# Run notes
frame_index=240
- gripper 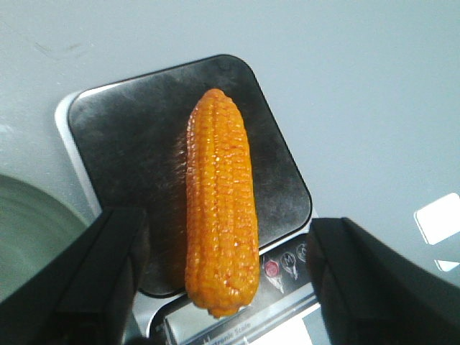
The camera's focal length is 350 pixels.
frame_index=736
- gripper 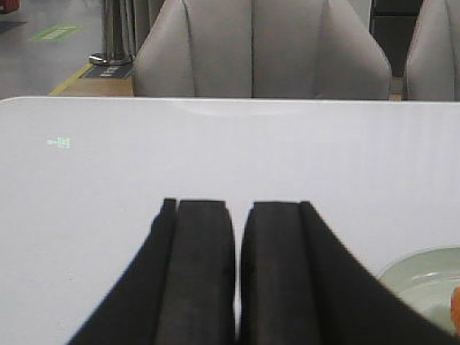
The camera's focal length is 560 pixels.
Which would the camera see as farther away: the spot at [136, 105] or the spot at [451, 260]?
The spot at [136, 105] is the farther one.
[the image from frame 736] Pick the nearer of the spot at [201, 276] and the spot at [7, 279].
The spot at [201, 276].
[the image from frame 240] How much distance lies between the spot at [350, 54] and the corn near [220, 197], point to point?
The distance is about 23.4cm.
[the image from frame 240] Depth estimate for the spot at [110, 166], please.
21.9cm or so.
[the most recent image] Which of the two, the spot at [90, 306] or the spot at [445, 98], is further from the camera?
The spot at [445, 98] is the more distant one.
